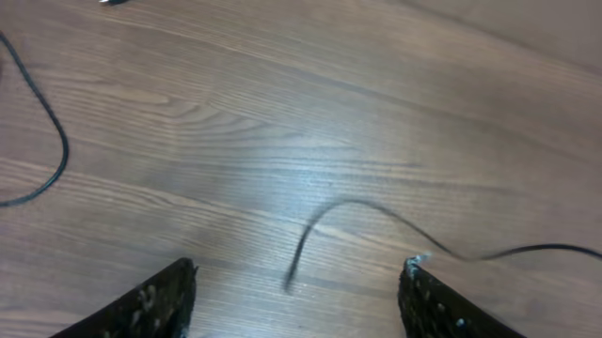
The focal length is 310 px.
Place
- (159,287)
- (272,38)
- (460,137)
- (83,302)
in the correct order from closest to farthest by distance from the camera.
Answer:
(159,287)
(83,302)
(272,38)
(460,137)

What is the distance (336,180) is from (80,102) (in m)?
0.349

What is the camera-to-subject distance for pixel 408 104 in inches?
18.62

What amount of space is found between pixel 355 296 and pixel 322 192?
0.500 feet

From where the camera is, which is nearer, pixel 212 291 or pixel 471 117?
pixel 212 291

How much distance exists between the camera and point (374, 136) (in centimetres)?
45.6

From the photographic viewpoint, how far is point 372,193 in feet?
1.462

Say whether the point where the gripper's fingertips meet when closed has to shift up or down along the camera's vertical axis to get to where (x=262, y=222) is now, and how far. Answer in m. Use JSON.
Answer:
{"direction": "down", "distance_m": 0.037}

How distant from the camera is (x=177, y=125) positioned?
40.3 cm

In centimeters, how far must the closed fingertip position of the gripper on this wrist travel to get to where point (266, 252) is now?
32.6

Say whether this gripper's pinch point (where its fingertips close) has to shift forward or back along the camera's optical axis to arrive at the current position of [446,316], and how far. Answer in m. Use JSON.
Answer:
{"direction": "back", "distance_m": 0.028}

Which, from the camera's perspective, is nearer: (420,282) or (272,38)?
(420,282)

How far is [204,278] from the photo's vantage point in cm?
39.0

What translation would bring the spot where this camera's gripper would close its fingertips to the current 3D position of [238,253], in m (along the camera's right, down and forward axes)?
(-0.082, 0.076, 0.306)

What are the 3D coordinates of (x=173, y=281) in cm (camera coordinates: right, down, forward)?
(-3.4, 2.9, 7.9)

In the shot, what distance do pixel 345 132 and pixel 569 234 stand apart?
420 mm

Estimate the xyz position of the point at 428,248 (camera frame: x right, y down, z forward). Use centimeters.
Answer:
(18.9, 11.8, 45.4)

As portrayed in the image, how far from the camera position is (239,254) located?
1.317 ft

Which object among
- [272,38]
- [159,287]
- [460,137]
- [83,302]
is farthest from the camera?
[460,137]

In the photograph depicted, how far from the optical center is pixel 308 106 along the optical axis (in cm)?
44.1

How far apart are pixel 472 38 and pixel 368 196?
12.96 inches

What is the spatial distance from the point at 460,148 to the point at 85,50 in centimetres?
55.3

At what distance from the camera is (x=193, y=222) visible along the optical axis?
39.4cm

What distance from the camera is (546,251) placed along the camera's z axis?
49.4 centimetres

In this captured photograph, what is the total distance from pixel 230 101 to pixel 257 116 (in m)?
0.041

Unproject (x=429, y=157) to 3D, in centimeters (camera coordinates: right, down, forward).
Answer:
(19.7, -1.9, 47.0)
